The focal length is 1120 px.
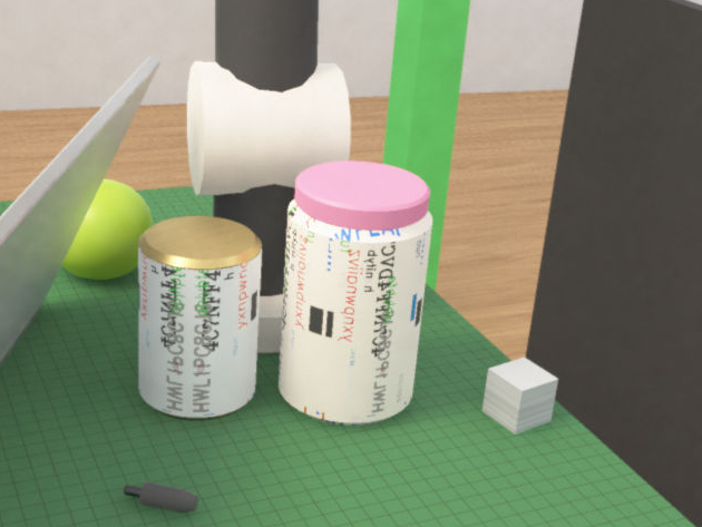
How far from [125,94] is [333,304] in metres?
0.17

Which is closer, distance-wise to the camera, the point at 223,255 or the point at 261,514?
the point at 261,514

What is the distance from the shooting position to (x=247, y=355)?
69.5 centimetres

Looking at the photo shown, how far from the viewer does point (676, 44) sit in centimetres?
105.2

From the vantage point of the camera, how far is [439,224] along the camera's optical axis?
2.23 m

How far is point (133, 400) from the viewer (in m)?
0.71

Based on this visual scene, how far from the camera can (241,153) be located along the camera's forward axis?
2.369 ft

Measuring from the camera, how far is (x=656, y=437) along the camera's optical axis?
3.739 feet

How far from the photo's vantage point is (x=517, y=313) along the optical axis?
255.6 centimetres

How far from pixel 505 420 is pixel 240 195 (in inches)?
9.04

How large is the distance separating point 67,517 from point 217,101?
0.27 meters

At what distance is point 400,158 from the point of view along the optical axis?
2163mm

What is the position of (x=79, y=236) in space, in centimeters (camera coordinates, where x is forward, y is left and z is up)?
(82.2, 19.8, 2.0)

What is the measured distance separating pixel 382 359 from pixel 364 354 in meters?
0.01

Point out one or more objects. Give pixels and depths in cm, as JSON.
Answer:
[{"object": "plug", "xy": [164, 497], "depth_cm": 60.7}, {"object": "block", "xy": [519, 394], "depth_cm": 69.9}, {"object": "jar", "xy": [353, 291], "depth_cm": 65.9}, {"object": "can", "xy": [198, 316], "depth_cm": 66.2}]

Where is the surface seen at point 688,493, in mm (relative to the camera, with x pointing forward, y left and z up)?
(1105, -333, -227)
